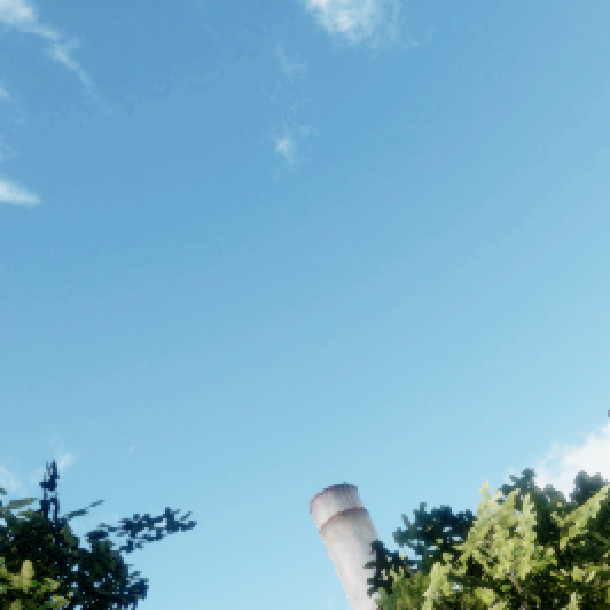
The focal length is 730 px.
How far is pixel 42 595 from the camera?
9281 mm

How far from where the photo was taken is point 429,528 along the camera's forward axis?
11.3m

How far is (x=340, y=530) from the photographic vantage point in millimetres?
73229

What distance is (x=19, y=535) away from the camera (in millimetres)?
9037

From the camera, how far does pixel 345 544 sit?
72.2 meters

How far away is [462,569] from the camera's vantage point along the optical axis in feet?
35.3

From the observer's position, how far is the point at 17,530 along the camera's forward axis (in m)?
9.19

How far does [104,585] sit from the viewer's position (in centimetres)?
1020

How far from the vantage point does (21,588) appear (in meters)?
9.23
